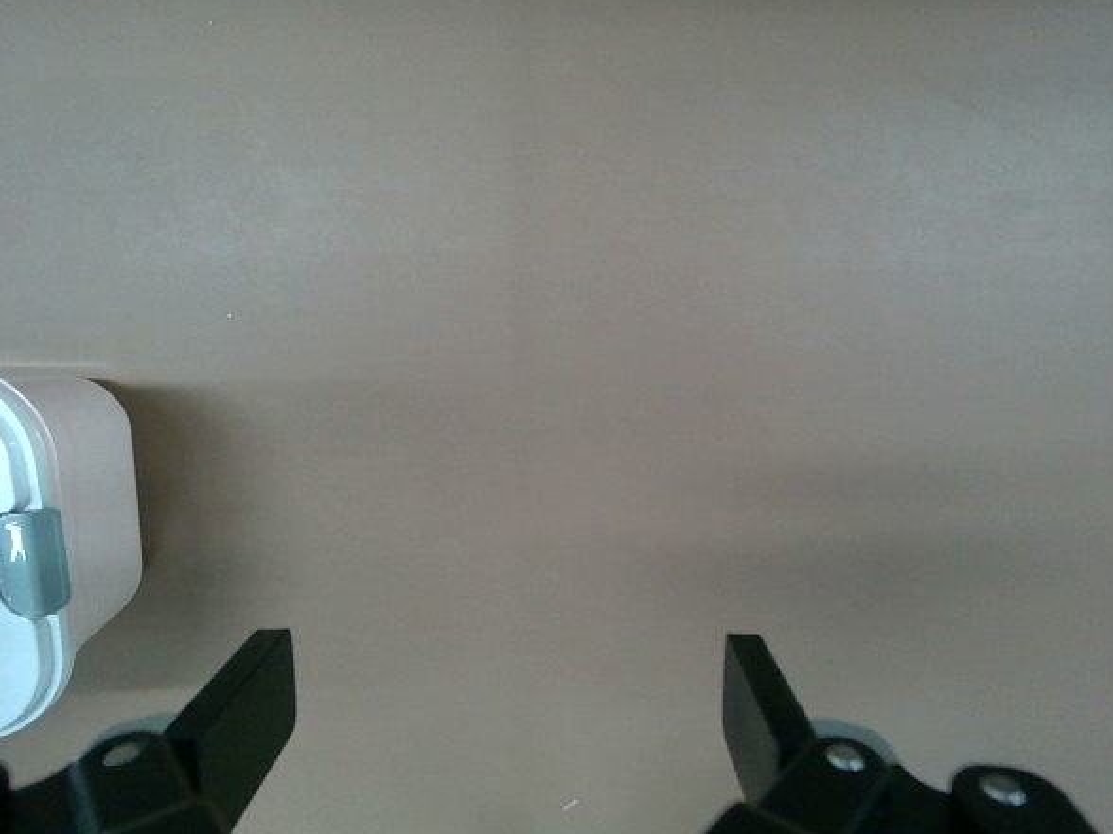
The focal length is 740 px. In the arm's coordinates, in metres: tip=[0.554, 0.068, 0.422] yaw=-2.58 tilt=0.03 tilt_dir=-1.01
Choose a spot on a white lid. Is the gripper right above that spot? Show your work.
White lid: pixel (12, 628)
Where the gripper would land: (546, 418)
Gap right in the image: about -0.316 m
Gap up in the image: about -0.102 m
Image right, in the arm's axes = (cos(yaw), sin(yaw)) = (cos(-2.58), sin(-2.58)) = (-0.846, -0.533)
Image up, in the arm's axes = (-sin(yaw), cos(yaw)) = (0.533, -0.846)
Move = gap right * image right + gap up * image up = -0.316 * (-0.846, -0.533) + (-0.102) * (0.533, -0.846) = (0.213, 0.255) m
Target = tip + move = (0.554, 0.068) + (0.213, 0.255) = (0.767, 0.323) m
Length of the move = sqrt(0.213^2 + 0.255^2) = 0.332 m
Lined up (within 0.02 m)? 0.332 >= 0.02, so no
